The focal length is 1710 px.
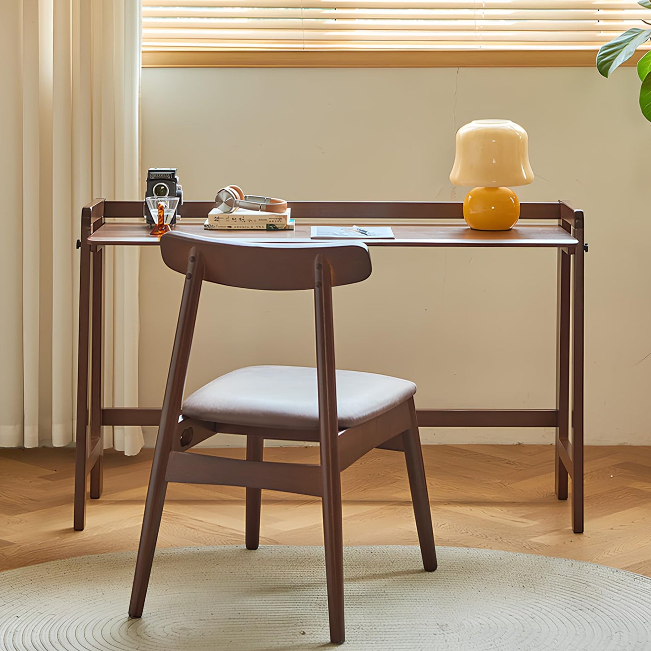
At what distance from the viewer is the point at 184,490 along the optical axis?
4762 millimetres

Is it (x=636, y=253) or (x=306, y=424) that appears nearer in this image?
(x=306, y=424)

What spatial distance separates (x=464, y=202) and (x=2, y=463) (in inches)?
64.9

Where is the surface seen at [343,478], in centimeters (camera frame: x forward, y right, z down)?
(497, 5, 45)

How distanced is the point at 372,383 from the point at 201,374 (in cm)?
212

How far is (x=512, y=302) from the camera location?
5.53 m

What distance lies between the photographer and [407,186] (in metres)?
5.42

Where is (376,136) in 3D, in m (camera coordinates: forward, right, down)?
(5.38, 0.16, -0.60)

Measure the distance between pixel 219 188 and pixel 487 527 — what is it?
1.63m

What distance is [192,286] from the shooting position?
124 inches

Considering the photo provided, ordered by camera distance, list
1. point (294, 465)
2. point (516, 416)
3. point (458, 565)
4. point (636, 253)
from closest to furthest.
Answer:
point (294, 465) → point (458, 565) → point (516, 416) → point (636, 253)

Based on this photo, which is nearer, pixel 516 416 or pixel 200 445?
pixel 516 416

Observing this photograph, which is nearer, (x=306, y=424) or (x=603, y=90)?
(x=306, y=424)

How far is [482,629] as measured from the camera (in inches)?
128

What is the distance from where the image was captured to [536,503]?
4625 millimetres

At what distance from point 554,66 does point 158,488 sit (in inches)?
102

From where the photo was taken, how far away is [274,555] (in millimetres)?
3895

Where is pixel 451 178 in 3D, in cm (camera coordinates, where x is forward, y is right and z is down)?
(450, 33, -39)

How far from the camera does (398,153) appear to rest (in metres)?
5.39

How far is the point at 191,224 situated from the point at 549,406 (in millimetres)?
1399

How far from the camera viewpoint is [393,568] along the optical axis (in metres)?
3.78

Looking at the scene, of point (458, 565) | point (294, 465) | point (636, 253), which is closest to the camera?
point (294, 465)

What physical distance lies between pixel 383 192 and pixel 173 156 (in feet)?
2.21
